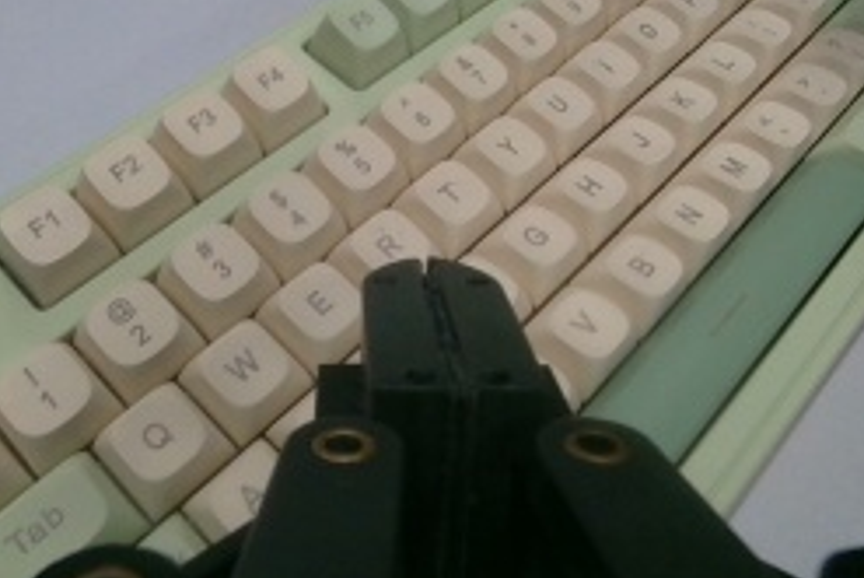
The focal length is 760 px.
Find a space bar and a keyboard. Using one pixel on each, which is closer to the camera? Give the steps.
Space bar: pixel (680, 376), depth: about 14.0 cm
Keyboard: pixel (655, 103), depth: about 17.6 cm
Depths: 14.0 < 17.6
Closer to the camera: space bar
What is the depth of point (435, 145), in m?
0.165
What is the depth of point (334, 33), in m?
0.176
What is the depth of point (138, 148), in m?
0.152
